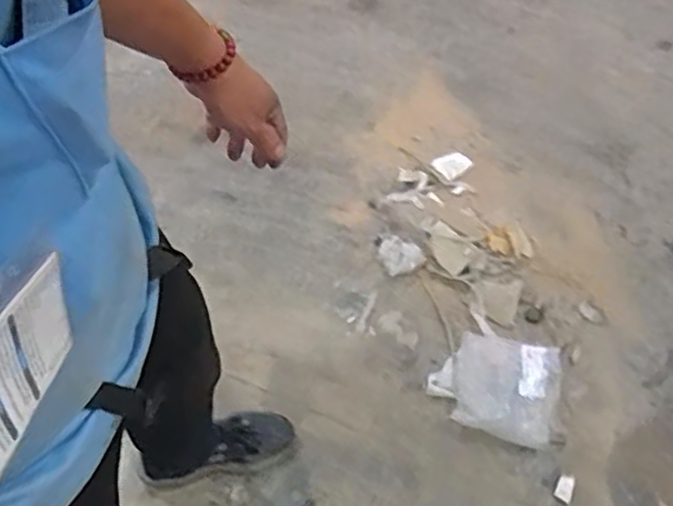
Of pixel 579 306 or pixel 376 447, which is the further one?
pixel 579 306

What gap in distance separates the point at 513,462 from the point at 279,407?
0.439 meters

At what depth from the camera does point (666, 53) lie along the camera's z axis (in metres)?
1.953

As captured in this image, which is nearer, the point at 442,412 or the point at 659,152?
the point at 442,412

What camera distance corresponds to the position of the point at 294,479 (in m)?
1.227

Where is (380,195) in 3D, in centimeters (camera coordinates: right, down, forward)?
(10.3, -13.4, 160.3)

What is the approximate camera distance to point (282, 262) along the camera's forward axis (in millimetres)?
1513

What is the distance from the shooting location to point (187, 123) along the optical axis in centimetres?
173.5

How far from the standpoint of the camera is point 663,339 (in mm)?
1410

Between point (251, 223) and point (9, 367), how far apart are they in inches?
50.84

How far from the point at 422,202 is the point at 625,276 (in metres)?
0.468

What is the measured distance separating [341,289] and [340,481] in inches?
16.19

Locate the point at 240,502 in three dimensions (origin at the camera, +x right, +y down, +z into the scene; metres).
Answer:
(-0.168, 0.434, 1.203)

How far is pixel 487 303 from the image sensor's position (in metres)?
1.459

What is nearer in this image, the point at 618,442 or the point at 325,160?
the point at 618,442

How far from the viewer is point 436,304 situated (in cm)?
145.4

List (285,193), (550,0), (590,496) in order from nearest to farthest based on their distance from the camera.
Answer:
(590,496) < (285,193) < (550,0)

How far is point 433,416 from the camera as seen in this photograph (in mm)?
1287

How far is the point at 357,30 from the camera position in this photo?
78.49 inches

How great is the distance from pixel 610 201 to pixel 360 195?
1.905ft

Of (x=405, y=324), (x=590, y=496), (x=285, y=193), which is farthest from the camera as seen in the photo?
(x=285, y=193)

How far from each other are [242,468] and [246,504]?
0.061m

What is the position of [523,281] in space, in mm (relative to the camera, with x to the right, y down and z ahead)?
(399, 60, 1475)
